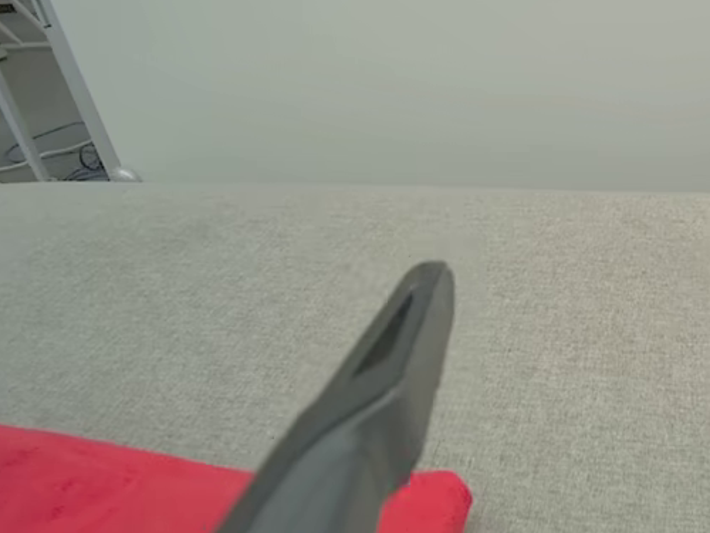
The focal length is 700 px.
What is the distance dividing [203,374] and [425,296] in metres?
0.282

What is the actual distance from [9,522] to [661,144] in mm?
571

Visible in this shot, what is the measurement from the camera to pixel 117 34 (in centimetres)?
86.1

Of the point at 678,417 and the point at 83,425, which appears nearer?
the point at 678,417

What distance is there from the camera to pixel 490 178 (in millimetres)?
745

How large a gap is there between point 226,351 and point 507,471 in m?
0.164

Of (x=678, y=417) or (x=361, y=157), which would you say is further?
(x=361, y=157)

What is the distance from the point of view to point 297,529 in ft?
0.234

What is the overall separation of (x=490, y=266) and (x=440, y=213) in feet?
0.280

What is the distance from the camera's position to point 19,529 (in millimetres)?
285

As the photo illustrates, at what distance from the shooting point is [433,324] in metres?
0.099

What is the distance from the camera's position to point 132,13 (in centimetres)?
83.1

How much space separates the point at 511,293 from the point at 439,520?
15.2cm

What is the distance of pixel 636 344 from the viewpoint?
1.008 feet

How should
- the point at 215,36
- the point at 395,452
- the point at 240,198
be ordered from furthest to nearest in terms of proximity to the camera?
1. the point at 215,36
2. the point at 240,198
3. the point at 395,452

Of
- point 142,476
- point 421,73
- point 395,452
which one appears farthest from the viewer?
point 421,73

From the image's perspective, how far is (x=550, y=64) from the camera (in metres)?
0.639

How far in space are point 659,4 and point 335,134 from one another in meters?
0.382

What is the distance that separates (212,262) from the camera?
46.3cm

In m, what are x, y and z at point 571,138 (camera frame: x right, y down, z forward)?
(0.213, -0.129, 0.673)

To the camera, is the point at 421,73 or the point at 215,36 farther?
the point at 215,36

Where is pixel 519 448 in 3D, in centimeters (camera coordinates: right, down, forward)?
(6.5, 7.3, 27.8)

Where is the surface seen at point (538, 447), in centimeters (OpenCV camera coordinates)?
(7.2, 7.3, 27.5)
